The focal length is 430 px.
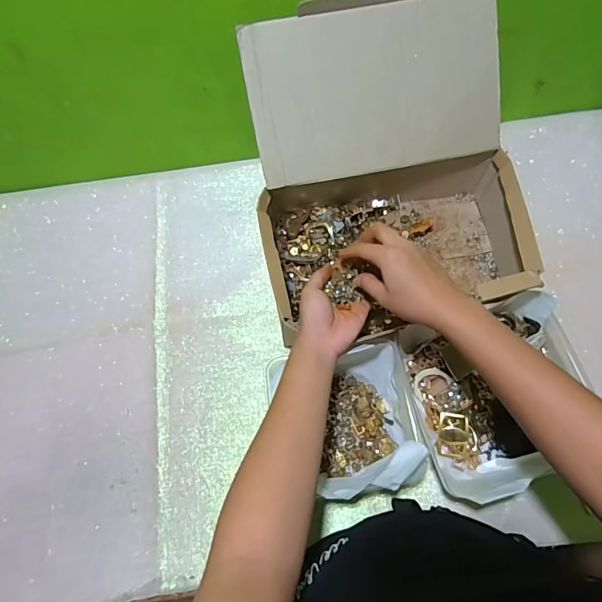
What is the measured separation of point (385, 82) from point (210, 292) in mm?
373

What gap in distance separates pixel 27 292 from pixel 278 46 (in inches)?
20.19

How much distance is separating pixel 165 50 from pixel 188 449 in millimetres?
510

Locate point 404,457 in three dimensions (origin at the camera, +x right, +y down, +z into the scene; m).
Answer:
(0.111, 0.168, 0.457)

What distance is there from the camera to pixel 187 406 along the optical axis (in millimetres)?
569

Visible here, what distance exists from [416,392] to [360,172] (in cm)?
29.6

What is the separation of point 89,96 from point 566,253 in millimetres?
704

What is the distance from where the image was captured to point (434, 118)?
0.543 metres

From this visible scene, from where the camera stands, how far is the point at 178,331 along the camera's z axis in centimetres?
61.0

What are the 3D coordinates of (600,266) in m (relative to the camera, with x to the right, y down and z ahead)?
(0.429, -0.049, 0.594)

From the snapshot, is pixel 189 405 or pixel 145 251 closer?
pixel 189 405

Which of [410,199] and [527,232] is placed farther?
[410,199]

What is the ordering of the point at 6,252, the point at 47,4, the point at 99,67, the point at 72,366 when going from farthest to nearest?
the point at 6,252, the point at 72,366, the point at 99,67, the point at 47,4

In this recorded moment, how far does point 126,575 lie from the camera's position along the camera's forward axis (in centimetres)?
50.1

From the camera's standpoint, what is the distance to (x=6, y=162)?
2.231ft

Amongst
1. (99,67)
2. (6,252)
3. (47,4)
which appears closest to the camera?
(47,4)

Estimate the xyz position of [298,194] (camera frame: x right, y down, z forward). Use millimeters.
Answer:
(-3, -144, 571)

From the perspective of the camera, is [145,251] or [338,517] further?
[145,251]

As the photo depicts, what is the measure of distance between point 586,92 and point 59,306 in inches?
35.40

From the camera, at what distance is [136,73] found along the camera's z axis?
1.810ft

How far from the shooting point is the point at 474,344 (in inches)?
14.08

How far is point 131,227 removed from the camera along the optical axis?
688mm

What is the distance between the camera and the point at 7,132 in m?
0.627
